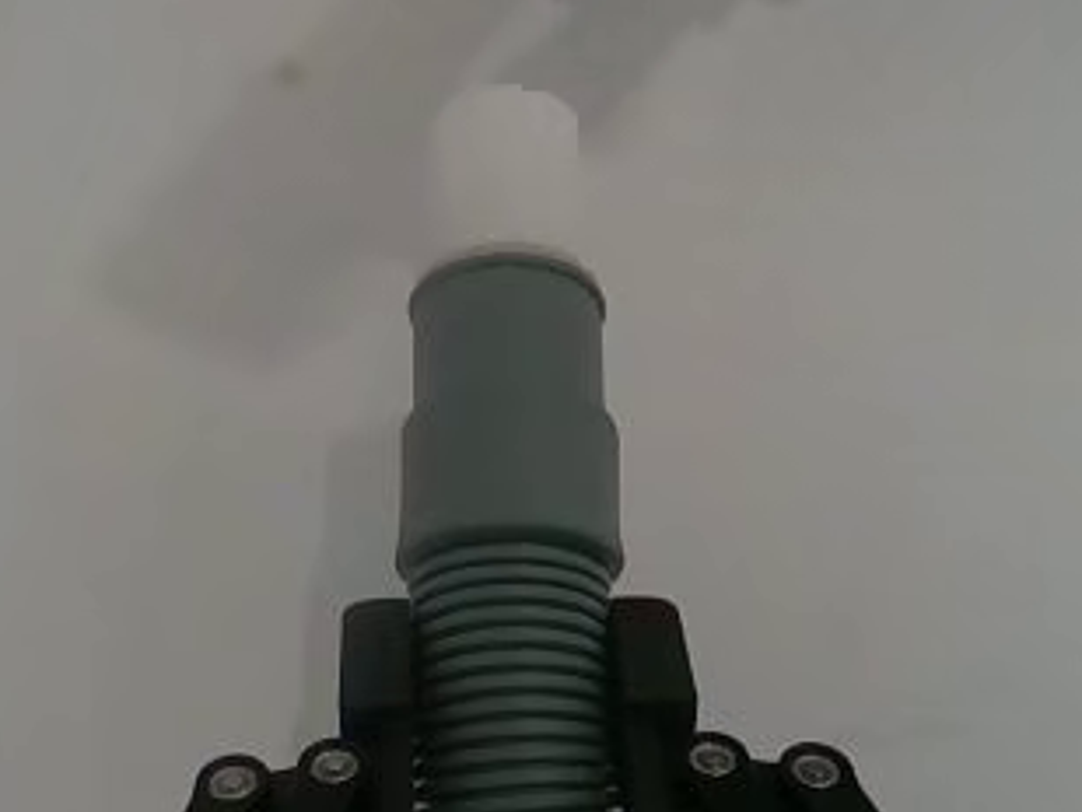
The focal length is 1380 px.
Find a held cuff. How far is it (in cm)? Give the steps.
Position in the image: (509, 397)
Edges: (406, 417), (606, 411)
Size in the image = √((606 − 406)² + (417 − 411)²) = 200 px
True size ≈ 2.4 cm
Distance from the camera = focal length × true size / size in the image = 1380 × 2.4 / 200 = 16.6 cm
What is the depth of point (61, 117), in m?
0.24
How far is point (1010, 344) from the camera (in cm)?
20.6
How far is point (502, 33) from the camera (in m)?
0.24
